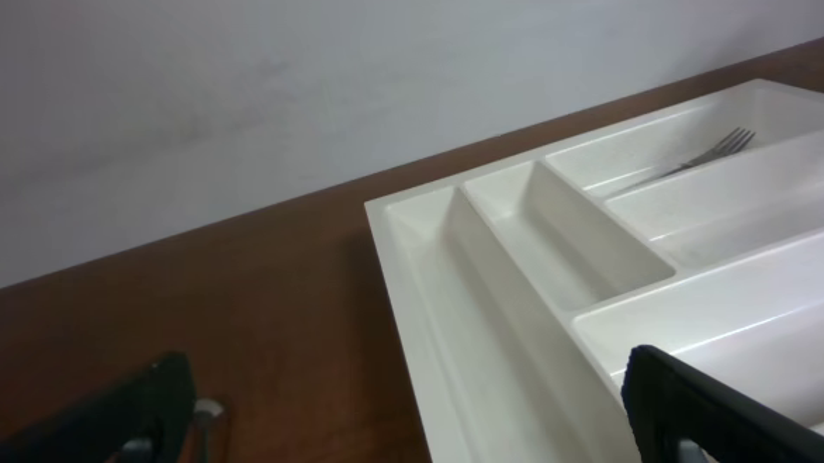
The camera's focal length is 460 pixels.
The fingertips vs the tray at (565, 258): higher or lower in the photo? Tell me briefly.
In the photo, the fingertips appear lower than the tray at (565, 258).
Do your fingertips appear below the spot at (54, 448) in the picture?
No.
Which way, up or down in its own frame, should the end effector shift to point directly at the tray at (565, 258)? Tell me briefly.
It's down.
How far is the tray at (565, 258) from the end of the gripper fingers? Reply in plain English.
Straight-line range from the fingertips to the tray at (565, 258): 12.4 inches.
